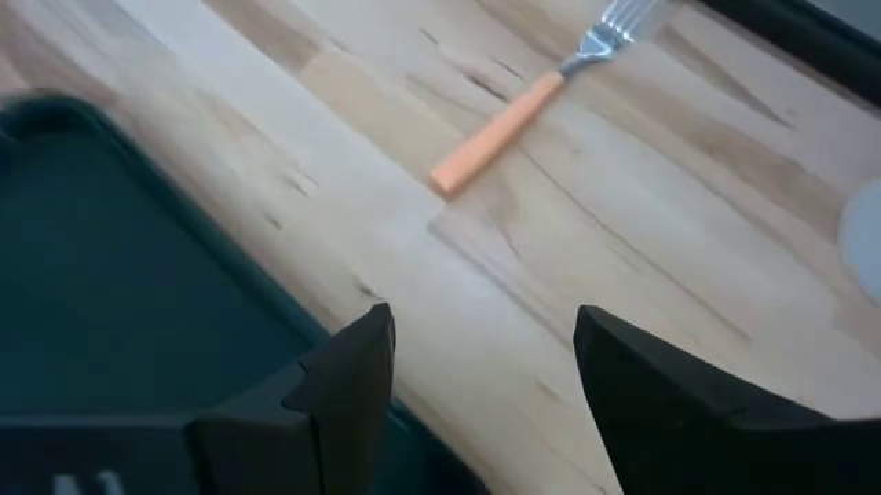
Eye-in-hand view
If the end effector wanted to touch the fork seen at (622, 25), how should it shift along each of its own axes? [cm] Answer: right 11.0; up 9.6; forward 24.6
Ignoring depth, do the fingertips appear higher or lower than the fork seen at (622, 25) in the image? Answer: lower
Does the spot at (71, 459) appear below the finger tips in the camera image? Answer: yes
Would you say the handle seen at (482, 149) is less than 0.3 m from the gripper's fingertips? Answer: yes
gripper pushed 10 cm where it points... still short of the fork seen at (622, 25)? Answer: yes
